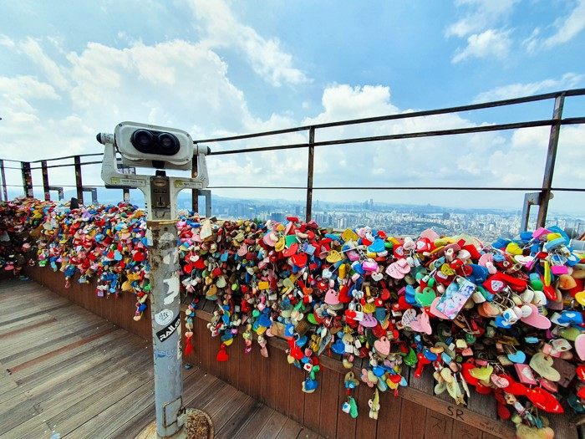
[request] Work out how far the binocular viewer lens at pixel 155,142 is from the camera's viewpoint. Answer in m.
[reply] 1.142 m
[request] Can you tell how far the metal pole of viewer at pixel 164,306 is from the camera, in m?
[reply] 1.284 m
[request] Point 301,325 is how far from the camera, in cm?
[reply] 150.1 cm
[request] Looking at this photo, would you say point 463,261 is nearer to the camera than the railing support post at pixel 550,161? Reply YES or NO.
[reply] YES
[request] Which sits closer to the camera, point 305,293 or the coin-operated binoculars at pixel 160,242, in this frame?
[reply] the coin-operated binoculars at pixel 160,242
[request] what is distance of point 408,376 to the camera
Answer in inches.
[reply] 51.8 in
